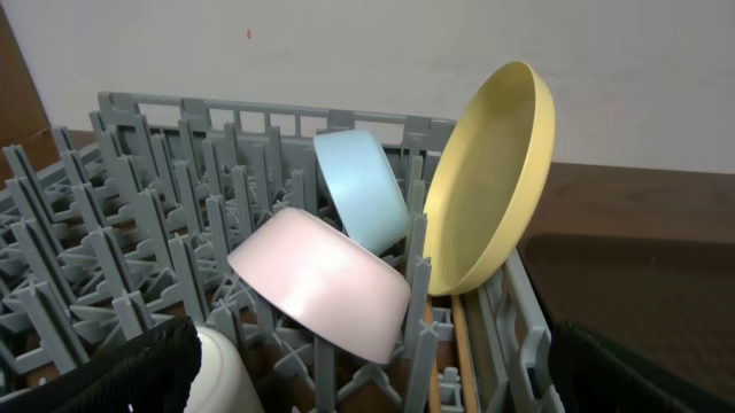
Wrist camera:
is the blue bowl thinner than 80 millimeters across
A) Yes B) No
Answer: A)
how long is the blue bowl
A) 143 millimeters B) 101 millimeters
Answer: B)
